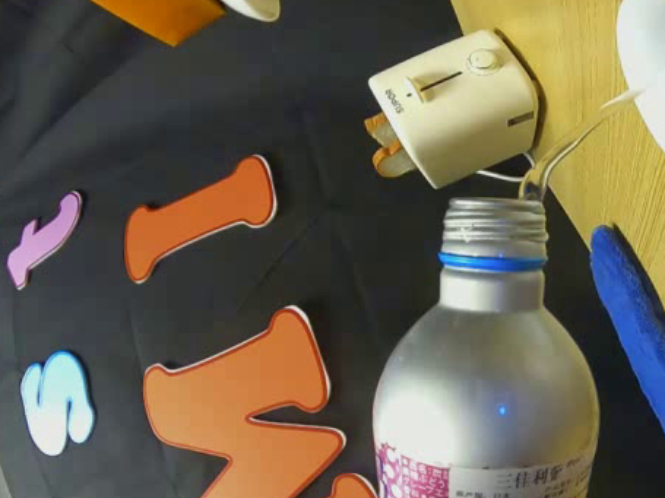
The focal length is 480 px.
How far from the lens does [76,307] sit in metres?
0.794

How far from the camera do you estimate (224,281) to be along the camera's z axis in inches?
25.35

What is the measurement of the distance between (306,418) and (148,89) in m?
0.641

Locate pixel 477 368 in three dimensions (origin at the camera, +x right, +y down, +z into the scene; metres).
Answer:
(0.030, 0.028, 0.091)

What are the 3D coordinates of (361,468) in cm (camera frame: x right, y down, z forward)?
(2.4, 30.8, 52.8)

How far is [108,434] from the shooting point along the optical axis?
0.712 m

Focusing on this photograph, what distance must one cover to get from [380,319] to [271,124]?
33.2 centimetres

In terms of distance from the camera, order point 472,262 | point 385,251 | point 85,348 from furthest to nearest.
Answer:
point 85,348
point 385,251
point 472,262

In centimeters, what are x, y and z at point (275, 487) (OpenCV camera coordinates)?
(-9.4, 34.4, 54.3)

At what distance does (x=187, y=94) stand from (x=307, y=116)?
229 millimetres

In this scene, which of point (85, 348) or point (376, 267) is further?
point (85, 348)

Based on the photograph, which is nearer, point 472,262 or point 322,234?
point 472,262

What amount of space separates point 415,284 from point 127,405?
1.817 feet

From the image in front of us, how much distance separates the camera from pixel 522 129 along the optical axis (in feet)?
1.604

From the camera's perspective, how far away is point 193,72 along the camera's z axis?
67.7cm

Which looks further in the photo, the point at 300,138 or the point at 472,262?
the point at 300,138

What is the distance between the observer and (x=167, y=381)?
685mm

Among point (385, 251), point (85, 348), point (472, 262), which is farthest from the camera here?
point (85, 348)

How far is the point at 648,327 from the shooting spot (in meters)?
0.387

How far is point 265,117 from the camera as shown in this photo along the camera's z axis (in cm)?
63.0

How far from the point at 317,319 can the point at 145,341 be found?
0.322 meters

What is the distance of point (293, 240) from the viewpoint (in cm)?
60.3

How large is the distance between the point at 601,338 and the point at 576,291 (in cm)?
8.0
